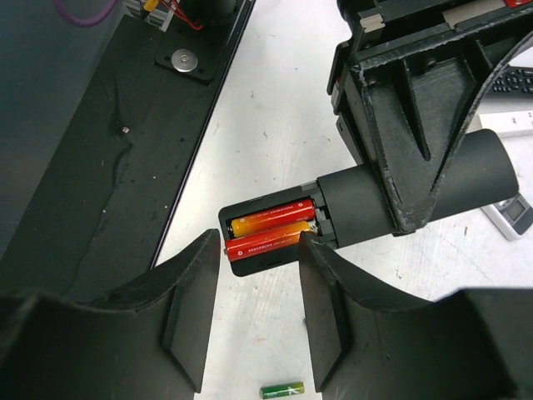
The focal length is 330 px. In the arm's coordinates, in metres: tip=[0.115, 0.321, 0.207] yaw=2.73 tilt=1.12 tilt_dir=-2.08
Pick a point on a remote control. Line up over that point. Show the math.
Remote control: pixel (354, 204)
Going straight down, the gripper lands at: (253, 243)
Offset right in the image ≈ 0.049 m
Offset up in the image ≈ 0.018 m
Image right, in the arm's axes = (cos(yaw), sin(yaw)) = (cos(2.73), sin(2.73)) = (-0.916, 0.400)
Image up, in the arm's axes = (-sin(yaw), cos(yaw)) = (-0.400, -0.916)
Move = offset right × image right + offset up × image up = 0.049 × (-0.916, 0.400) + 0.018 × (-0.400, -0.916) = (-0.052, 0.003) m
New position = tip + move = (0.115, 0.321) + (-0.052, 0.003) = (0.063, 0.324) m
Length of the move = √((-0.052)² + 0.003²) = 0.052 m
Lined up to begin with (within 0.02 m)? 0.052 ≥ 0.02, so no
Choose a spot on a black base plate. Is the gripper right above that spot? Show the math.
Black base plate: pixel (125, 150)
Going straight down, the gripper lands at: (253, 243)
Offset right in the image ≈ -0.108 m
Offset up in the image ≈ 0.117 m
Image right, in the arm's axes = (cos(yaw), sin(yaw)) = (cos(2.73), sin(2.73)) = (-0.916, 0.400)
Image up, in the arm's axes = (-sin(yaw), cos(yaw)) = (-0.400, -0.916)
Move = offset right × image right + offset up × image up = -0.108 × (-0.916, 0.400) + 0.117 × (-0.400, -0.916) = (0.052, -0.150) m
New position = tip + move = (0.115, 0.321) + (0.052, -0.150) = (0.167, 0.171) m
Length of the move = √(0.052² + (-0.150)²) = 0.159 m
Lined up (within 0.02 m)? 0.159 ≥ 0.02, so no
